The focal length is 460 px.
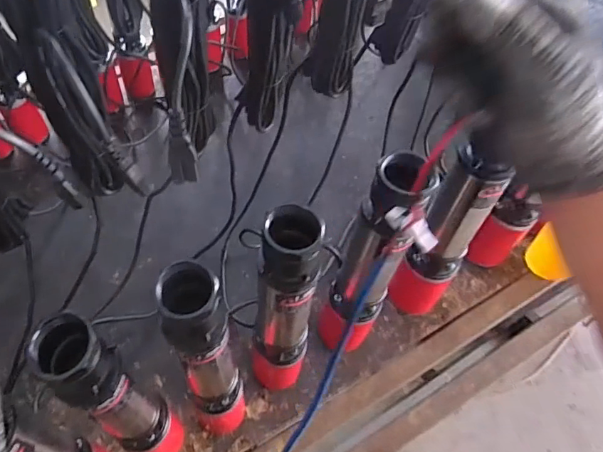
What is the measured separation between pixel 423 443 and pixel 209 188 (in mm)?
1013

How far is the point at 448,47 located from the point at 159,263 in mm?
712

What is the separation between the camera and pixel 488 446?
59.51 inches

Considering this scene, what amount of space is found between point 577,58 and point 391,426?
0.630m

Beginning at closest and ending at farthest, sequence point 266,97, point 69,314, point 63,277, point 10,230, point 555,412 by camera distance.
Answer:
point 69,314 < point 10,230 < point 266,97 < point 63,277 < point 555,412

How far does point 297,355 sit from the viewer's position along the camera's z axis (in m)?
0.662

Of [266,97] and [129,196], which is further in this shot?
[129,196]

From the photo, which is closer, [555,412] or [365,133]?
[365,133]

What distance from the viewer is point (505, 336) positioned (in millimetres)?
835

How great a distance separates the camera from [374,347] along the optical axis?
0.836m

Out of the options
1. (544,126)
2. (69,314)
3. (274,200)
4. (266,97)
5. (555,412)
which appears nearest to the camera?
(544,126)

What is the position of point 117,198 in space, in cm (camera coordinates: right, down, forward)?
(-36.9, -5.4, 86.1)

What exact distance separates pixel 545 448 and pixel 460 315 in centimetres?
87.1

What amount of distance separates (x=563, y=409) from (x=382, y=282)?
1.116 m

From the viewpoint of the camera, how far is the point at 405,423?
77.5cm

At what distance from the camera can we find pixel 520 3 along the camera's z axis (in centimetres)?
26.6

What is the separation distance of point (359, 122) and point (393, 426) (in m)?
0.655

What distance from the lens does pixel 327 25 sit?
1.861 feet

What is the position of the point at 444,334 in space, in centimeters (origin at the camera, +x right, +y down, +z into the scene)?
(22.5, 17.2, 85.7)

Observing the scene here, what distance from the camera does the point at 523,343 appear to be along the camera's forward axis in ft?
2.743

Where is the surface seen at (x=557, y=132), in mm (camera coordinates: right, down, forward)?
(141, -56, 290)

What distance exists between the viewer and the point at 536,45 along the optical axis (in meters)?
0.266

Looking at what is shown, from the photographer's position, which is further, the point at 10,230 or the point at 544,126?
the point at 10,230
